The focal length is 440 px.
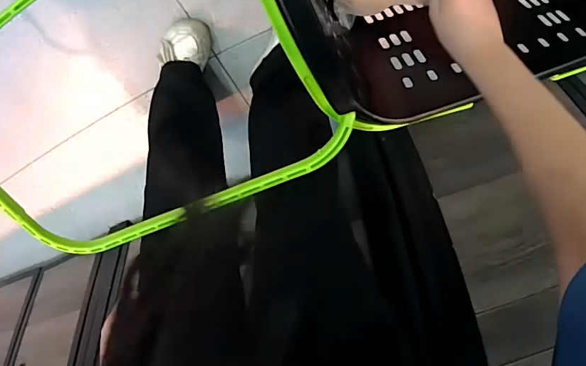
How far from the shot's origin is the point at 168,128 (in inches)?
33.74

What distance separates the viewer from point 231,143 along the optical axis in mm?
911

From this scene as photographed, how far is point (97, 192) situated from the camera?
3.701 feet

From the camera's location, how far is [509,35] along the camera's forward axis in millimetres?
589

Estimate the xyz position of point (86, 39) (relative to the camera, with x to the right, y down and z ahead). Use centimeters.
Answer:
(-44.3, -32.8, 85.5)

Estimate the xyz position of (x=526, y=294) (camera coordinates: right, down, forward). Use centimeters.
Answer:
(37.8, 16.5, 61.1)

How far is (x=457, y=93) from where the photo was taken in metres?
0.540

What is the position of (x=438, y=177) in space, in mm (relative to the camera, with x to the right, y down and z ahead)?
(303, -16, 878)

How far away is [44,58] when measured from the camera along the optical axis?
87.6 cm

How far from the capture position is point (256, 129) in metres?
0.811

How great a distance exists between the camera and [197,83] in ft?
2.967

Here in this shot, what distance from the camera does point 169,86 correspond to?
0.883m
